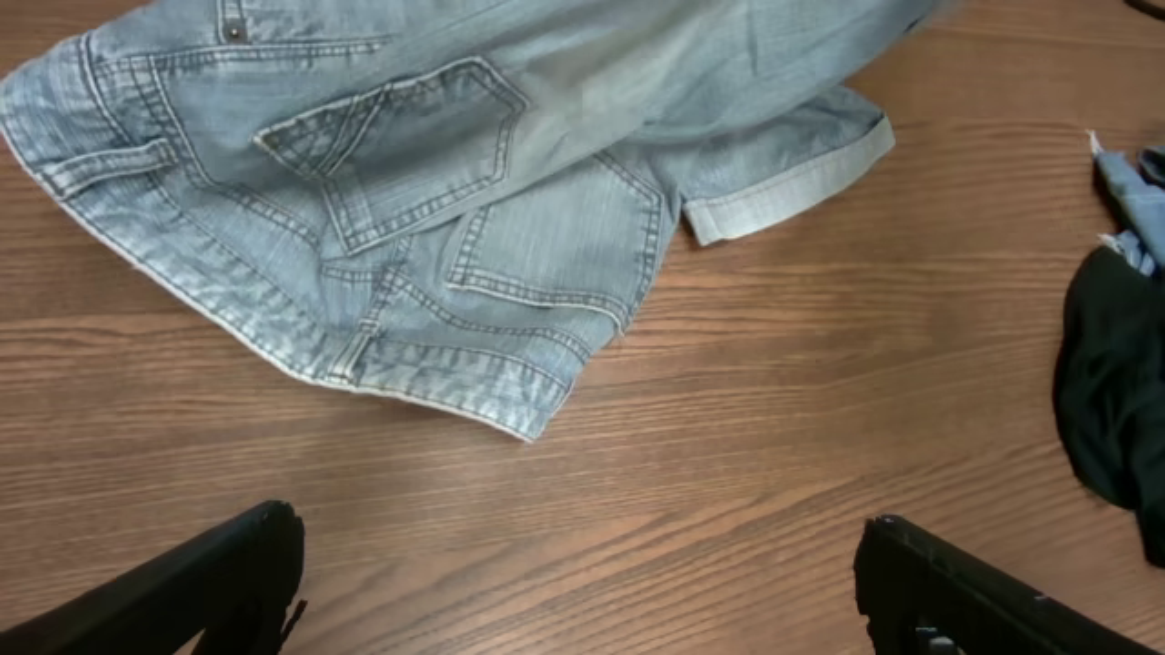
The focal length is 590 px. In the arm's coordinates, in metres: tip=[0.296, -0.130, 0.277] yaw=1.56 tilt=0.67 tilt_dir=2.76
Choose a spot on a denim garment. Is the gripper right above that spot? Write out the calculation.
Denim garment: pixel (394, 175)
Spot straight below the gripper: (454, 455)
Offset right in the picture ≈ -0.045 m
Offset up in the picture ≈ 0.164 m
Picture right, in the arm's axes = (cos(yaw), sin(yaw)) = (cos(1.56), sin(1.56)) = (0.011, 1.000)
Picture up, in the arm's axes = (-sin(yaw), cos(yaw)) = (-1.000, 0.011)
Move = offset right · picture right + offset up · picture up = -0.045 · (0.011, 1.000) + 0.164 · (-1.000, 0.011) = (-0.164, -0.043) m
New position = tip + move = (0.296, -0.130) + (-0.164, -0.043) = (0.132, -0.173) m
Distance to move = √((-0.164)² + (-0.043)²) = 0.170 m
Lined up (within 0.02 m)? 0.170 ≥ 0.02, so no
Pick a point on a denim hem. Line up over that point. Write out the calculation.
Denim hem: pixel (738, 215)
Spot straight below the gripper: (454, 455)
Offset right in the picture ≈ 0.194 m
Offset up in the picture ≈ 0.171 m
Picture right, in the arm's axes = (cos(yaw), sin(yaw)) = (cos(1.56), sin(1.56)) = (0.011, 1.000)
Picture up, in the arm's axes = (-sin(yaw), cos(yaw)) = (-1.000, 0.011)
Move = offset right · picture right + offset up · picture up = 0.194 · (0.011, 1.000) + 0.171 · (-1.000, 0.011) = (-0.169, 0.196) m
New position = tip + move = (0.296, -0.130) + (-0.169, 0.196) = (0.127, 0.066) m
Distance to move = √((-0.169)² + 0.196²) = 0.259 m
Lined up before the move (within 0.02 m)? 0.259 ≥ 0.02, so no
